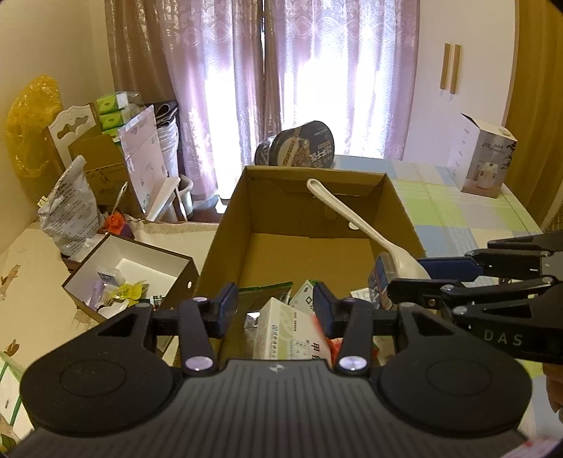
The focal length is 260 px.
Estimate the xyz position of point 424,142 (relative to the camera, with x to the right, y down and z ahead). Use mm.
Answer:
(764, -420, 1168)

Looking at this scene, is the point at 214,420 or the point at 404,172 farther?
the point at 404,172

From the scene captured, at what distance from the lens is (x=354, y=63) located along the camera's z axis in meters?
1.206

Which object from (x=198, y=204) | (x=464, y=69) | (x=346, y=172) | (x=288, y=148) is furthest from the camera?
(x=198, y=204)

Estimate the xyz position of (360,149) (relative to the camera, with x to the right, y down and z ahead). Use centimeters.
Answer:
(51.1, -46.1, 153.5)

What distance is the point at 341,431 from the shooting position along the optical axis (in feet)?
0.125

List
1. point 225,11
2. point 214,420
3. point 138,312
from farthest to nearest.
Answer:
point 225,11 > point 138,312 > point 214,420

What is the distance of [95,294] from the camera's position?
0.634 m

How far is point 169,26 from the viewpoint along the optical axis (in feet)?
3.588

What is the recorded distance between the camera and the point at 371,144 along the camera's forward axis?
149.9 cm

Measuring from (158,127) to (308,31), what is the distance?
95.7 cm

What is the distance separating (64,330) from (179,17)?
61.44 inches

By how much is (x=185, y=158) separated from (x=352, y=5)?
4.590 feet

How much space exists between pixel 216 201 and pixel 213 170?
241 millimetres

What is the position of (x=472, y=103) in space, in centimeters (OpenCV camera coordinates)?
(72.4, -44.8, 70.0)

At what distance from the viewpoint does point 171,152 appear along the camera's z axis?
1.381 m

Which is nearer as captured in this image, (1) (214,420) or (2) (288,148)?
(1) (214,420)

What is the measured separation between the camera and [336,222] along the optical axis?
41.6 cm

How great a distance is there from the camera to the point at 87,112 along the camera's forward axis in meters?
1.001

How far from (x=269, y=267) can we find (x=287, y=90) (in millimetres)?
1221

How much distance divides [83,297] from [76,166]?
46.3cm

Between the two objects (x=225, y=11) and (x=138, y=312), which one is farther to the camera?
(x=225, y=11)

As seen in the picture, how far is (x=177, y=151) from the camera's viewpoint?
1614mm
